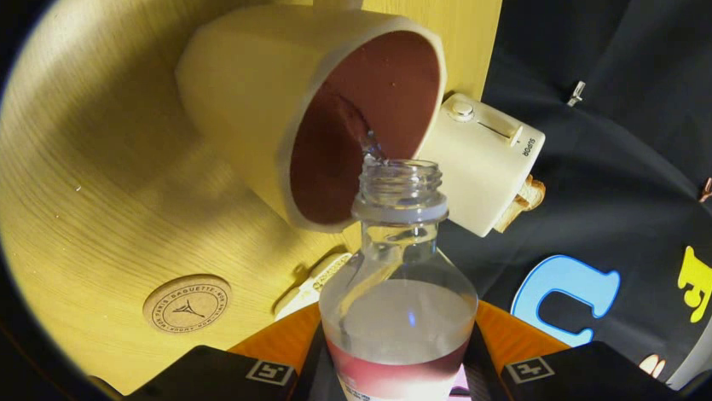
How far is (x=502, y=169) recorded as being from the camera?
29.6 cm

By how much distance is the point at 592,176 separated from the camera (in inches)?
25.53

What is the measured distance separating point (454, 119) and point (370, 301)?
12.58 inches

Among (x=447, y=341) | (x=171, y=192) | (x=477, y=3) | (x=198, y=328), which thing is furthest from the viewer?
(x=477, y=3)

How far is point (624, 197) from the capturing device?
23.06 inches

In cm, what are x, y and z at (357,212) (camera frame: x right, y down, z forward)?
(0.0, 0.5, 9.5)

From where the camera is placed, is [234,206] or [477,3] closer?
[234,206]

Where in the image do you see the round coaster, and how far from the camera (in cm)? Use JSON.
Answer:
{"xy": [187, 304], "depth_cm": 20.5}

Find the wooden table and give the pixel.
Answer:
(104, 145)

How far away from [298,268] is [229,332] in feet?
0.464

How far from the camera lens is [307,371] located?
3.14 inches

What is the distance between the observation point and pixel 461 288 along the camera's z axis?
0.095m

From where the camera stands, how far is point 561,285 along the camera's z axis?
20.89 inches

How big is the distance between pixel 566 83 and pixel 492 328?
3.654ft

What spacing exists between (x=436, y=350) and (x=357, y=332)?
2.9 cm

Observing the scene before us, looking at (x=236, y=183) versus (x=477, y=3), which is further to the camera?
(x=477, y=3)

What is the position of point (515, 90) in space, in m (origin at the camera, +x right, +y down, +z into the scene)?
(0.596, -0.483, 0.860)

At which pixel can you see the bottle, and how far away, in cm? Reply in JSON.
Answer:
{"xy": [399, 290], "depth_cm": 9.0}

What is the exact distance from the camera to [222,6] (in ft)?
0.322

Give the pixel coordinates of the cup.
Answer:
(327, 119)

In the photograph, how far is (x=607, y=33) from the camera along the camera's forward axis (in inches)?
17.42
